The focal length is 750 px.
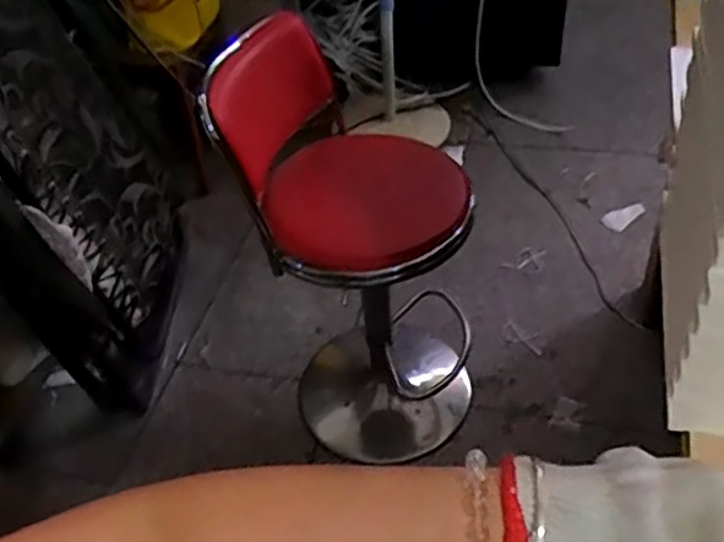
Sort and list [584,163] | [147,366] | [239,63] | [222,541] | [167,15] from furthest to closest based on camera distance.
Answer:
[584,163], [167,15], [147,366], [239,63], [222,541]

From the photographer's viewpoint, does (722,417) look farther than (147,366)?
No

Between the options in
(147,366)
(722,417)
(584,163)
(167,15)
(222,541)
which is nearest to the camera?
(222,541)

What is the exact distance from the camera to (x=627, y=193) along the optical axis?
6.968 feet

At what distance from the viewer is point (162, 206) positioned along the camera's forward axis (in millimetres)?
1727

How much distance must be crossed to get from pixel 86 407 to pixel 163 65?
0.861m

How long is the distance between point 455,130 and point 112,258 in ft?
4.269

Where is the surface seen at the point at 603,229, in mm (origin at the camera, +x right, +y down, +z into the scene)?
(658, -112, 2056)

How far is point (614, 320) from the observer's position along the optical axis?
1.836 m

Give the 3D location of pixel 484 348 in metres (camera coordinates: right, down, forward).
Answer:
(0.287, 0.182, 1.771)

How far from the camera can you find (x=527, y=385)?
5.780 feet

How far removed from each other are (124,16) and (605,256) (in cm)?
137.4

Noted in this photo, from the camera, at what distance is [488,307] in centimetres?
189.2

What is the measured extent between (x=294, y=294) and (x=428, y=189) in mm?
524

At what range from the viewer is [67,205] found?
4.701 ft

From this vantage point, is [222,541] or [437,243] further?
[437,243]

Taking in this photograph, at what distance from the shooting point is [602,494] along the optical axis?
348 millimetres

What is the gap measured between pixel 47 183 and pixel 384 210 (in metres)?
0.633

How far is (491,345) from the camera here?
1.776 meters

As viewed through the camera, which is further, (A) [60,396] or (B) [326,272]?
(A) [60,396]

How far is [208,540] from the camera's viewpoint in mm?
334

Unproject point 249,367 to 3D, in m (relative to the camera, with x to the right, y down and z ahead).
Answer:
(-0.270, 0.230, 1.810)

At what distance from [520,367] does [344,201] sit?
2.130 feet
